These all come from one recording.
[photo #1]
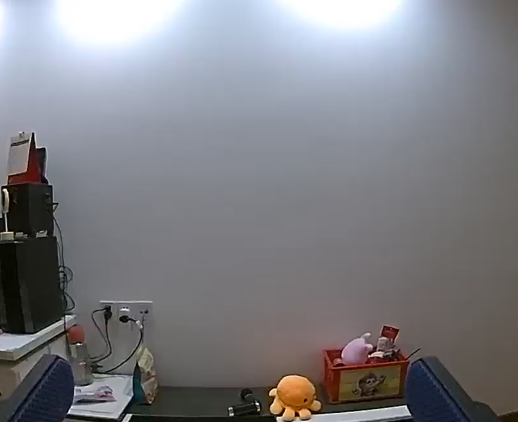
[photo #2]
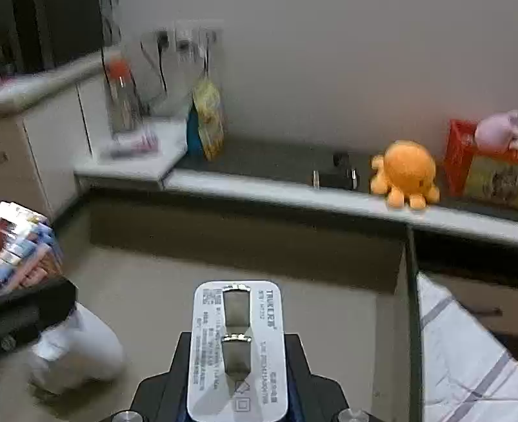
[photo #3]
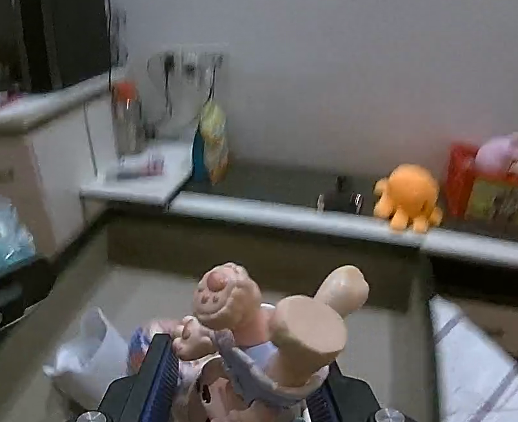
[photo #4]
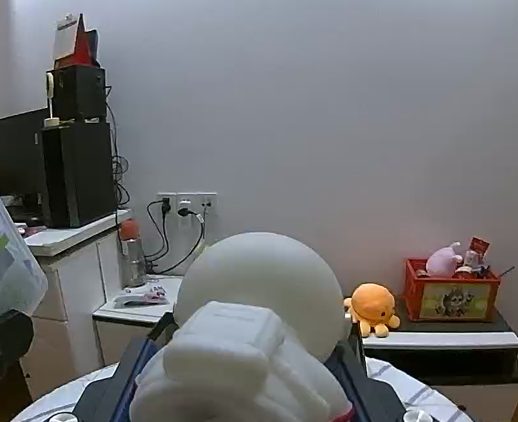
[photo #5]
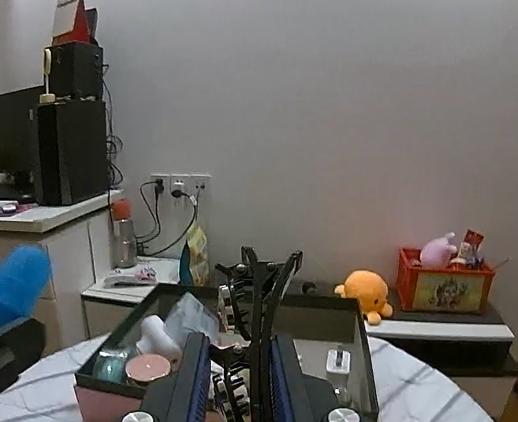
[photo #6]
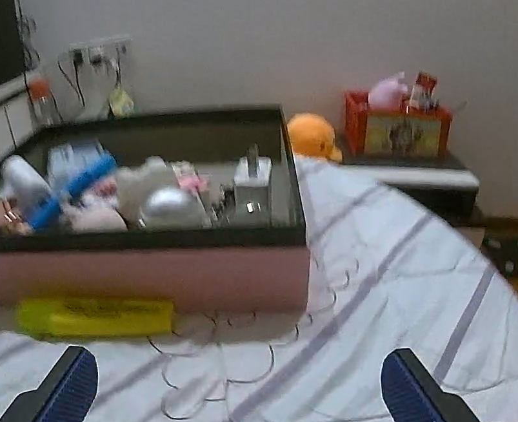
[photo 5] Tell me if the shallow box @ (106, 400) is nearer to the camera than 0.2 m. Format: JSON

{"result": false}

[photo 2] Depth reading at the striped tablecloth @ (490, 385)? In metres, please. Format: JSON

{"result_m": 0.21}

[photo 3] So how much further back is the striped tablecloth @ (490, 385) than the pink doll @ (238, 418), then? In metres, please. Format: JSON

{"result_m": 0.14}

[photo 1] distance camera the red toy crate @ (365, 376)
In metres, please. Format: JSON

{"result_m": 1.40}

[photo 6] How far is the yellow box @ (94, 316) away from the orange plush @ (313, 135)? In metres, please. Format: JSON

{"result_m": 0.96}

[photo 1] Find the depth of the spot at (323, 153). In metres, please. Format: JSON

{"result_m": 1.63}

